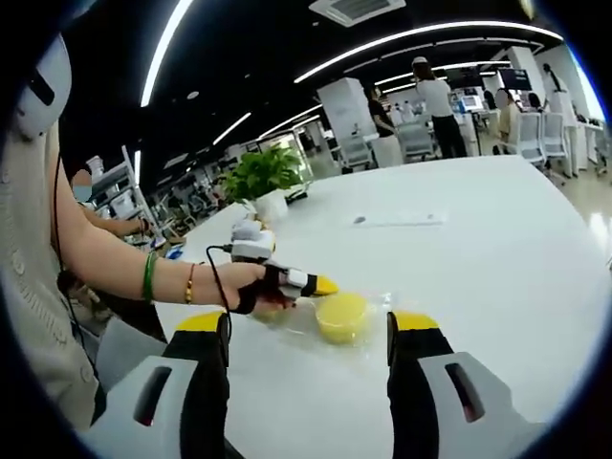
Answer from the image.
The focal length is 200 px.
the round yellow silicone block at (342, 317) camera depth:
25.6 cm
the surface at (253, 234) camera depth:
31.5 cm
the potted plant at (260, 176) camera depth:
81.3 cm
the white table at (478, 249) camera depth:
27.8 cm
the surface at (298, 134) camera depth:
510.1 cm
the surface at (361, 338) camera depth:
25.1 cm
